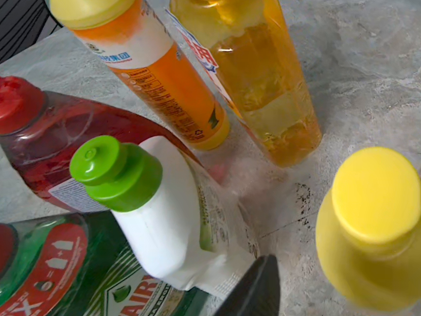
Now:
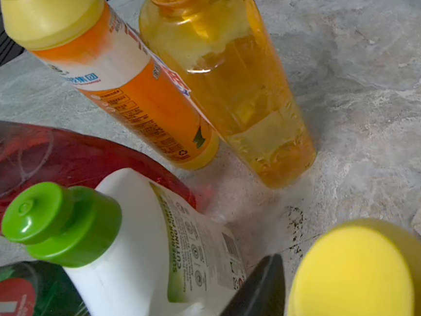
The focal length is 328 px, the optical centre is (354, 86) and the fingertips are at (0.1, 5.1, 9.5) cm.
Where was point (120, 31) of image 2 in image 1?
[150, 15]
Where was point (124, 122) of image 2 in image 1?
[147, 101]
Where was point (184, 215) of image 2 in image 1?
[207, 181]
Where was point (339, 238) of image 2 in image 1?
[365, 154]
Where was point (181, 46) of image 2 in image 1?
[206, 28]
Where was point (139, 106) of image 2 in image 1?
[163, 85]
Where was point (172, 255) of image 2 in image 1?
[201, 211]
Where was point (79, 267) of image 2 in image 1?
[128, 211]
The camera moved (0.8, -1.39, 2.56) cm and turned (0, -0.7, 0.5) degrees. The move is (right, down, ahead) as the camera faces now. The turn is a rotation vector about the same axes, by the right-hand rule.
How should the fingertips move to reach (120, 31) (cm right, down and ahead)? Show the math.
Same point in image 1: (150, 15)
Lens distortion: small
Corrected for the turn = (150, 15) rotated by (0, 0.7, -0.5) degrees = (155, 17)
Parallax in x = 155 - 120 = 35 px
Pixels from centre = 155 - 354 = -199 px
Depth = (focal length * move right - pixels from centre * move ahead) / parallax = (328 * 0.8 - (-199) * 2.56) / 35 = (262.4 - (-509.44)) / 35 = 771.84 / 35 = 22.1 cm
Right of the camera ≈ -15.9 cm
Down from the camera ≈ -3.4 cm
From the fingertips = (right, down, depth) - fingertips = (-15.9, -3.4, 22.1) - (0.1, 5.1, 9.5) = (-16.0, -8.5, 12.6) cm
Between the fingers? no
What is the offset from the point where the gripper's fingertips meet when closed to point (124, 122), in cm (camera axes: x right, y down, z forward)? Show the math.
Same point in image 1: (147, 101)
Lens distortion: small
Corrected for the turn = (147, 101) rotated by (0, 0.7, -0.5) degrees = (153, 103)
Parallax in x = 153 - 124 = 29 px
Pixels from centre = 153 - 354 = -201 px
Depth = (focal length * move right - pixels from centre * move ahead) / parallax = (328 * 0.8 - (-201) * 2.56) / 29 = (262.4 - (-514.56)) / 29 = 776.96 / 29 = 26.8 cm
Right of the camera ≈ -18.9 cm
Down from the camera ≈ 2.8 cm
From the fingertips = (right, down, depth) - fingertips = (-18.9, 2.8, 26.8) - (0.1, 5.1, 9.5) = (-19.0, -2.3, 17.3) cm
Between the fingers? no
